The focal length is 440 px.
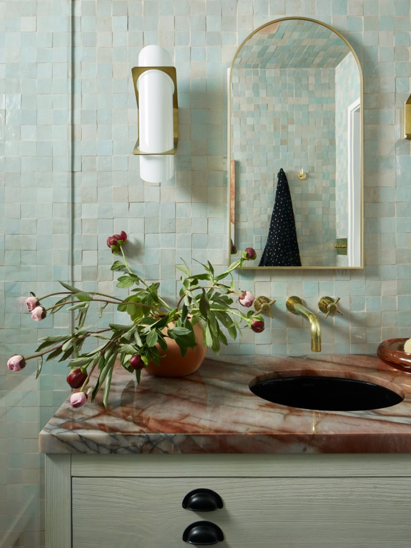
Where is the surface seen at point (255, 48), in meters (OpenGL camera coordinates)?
(0.15, 0.68, -1.32)

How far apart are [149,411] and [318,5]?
4.16 ft

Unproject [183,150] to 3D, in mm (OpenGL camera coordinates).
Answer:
(-66, 378, -1353)

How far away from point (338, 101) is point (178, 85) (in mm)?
489

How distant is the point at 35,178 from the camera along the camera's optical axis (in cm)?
111

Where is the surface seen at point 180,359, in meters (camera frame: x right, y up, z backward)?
(-0.06, -0.21, -1.09)

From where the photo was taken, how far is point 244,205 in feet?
4.39

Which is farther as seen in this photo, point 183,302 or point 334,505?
point 183,302

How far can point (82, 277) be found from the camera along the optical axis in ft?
4.47

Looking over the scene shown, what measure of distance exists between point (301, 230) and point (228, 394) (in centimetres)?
59

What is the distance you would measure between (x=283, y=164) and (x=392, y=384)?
690 mm

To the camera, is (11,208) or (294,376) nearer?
(11,208)

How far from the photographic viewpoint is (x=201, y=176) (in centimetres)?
135

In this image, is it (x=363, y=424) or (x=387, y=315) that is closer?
(x=363, y=424)

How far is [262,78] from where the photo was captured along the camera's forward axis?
1.33m

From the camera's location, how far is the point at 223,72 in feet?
4.41

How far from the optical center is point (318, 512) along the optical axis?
2.63 feet

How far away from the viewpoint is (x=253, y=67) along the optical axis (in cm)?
133

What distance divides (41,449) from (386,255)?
110 cm

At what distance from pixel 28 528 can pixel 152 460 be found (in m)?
0.56

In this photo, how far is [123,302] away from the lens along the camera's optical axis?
3.60ft
